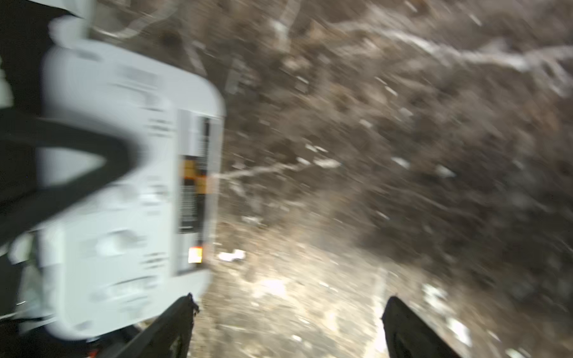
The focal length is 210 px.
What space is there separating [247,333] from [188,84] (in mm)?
212

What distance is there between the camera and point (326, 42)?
0.202m

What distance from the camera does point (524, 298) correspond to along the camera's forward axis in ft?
0.419

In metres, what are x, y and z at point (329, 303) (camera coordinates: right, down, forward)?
(0.036, 0.097, 0.177)

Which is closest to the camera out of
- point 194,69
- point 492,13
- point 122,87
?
point 122,87

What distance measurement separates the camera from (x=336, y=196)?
0.602 feet

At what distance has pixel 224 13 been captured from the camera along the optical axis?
26.5 centimetres

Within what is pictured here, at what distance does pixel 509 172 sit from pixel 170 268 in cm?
21.9

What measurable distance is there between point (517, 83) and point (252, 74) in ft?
0.713

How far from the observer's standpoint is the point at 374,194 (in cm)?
17.1

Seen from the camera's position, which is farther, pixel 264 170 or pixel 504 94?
pixel 264 170

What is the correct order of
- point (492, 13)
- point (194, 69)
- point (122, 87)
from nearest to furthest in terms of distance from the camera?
point (122, 87) < point (492, 13) < point (194, 69)

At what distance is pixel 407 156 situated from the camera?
0.163m

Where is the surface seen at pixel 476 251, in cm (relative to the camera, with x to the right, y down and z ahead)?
(12.6, 4.5, 14.0)

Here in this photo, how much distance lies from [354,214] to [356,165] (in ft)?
0.123

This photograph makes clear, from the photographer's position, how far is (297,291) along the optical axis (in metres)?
0.190

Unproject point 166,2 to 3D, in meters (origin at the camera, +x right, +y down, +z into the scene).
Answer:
(-0.178, -0.244, 0.321)

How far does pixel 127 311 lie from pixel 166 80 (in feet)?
0.398

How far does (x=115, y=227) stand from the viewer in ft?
0.352

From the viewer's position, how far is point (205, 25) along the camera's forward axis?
0.279m

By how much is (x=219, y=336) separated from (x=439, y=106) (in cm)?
28.3

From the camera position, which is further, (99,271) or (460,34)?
(460,34)

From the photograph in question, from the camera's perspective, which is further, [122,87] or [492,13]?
[492,13]
